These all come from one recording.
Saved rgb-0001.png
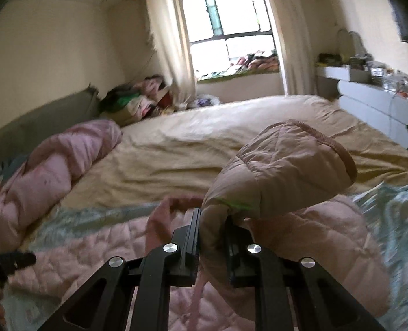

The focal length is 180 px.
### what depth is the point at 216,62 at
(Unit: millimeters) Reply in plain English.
I'd estimate 2579 millimetres.

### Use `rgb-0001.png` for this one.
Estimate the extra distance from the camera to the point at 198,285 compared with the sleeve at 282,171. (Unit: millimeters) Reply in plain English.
Something like 131 millimetres.

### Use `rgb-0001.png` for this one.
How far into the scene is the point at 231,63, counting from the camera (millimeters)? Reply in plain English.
The depth is 2405 millimetres.

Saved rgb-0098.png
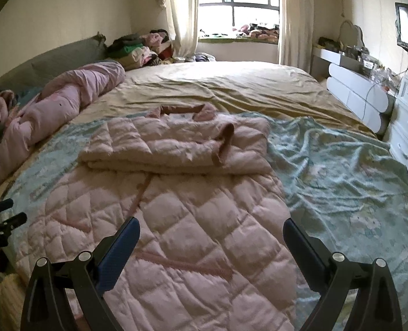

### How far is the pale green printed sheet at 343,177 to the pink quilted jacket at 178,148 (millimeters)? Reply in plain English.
387 millimetres or so.

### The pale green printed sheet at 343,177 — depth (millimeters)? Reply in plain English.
That's 325 millimetres.

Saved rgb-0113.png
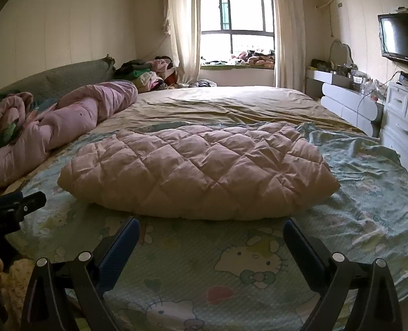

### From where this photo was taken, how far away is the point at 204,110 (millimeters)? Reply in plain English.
Around 939 millimetres.

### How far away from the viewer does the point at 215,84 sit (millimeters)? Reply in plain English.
2495 millimetres or so.

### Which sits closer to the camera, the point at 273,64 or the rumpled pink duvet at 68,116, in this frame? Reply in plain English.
The rumpled pink duvet at 68,116 is closer to the camera.

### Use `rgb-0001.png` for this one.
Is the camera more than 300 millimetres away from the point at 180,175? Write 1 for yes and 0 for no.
1

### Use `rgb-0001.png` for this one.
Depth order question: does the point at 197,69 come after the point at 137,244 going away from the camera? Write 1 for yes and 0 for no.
1

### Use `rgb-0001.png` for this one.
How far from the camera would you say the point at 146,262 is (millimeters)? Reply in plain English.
Approximately 61 millimetres.

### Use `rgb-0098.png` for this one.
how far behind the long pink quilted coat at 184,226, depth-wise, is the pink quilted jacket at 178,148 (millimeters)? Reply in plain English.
That's about 96 millimetres.

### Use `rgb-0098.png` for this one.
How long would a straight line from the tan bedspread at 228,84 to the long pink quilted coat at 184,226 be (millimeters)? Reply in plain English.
Close to 789 millimetres.

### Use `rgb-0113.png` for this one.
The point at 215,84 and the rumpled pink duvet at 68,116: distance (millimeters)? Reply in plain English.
2187 millimetres

